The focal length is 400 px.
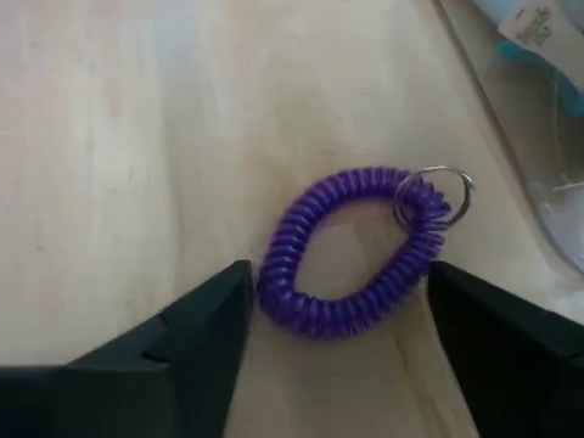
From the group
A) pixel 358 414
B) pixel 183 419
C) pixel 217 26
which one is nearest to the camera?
pixel 183 419

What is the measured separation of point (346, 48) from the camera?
129 mm

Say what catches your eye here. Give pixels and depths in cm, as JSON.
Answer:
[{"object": "wooden table", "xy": [106, 146], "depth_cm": 11.0}]

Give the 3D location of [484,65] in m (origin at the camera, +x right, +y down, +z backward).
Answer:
(0.065, -0.052, -0.130)

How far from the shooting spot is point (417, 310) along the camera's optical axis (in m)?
0.096

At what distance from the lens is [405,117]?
11.7 centimetres

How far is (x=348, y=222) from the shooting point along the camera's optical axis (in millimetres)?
104

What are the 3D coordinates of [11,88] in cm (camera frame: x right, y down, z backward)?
(-7.9, -3.7, -11.4)

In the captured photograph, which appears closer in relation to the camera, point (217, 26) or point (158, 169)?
point (158, 169)

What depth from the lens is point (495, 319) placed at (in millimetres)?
73

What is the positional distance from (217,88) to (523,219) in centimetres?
9.6

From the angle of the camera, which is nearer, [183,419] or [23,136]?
[183,419]

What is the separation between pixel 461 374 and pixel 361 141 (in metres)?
0.065

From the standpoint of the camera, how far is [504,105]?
0.399 feet

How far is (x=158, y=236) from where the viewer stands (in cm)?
10.1

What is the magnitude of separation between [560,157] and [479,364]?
0.077 meters

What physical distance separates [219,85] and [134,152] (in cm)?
3.2

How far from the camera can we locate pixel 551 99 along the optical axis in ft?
0.414
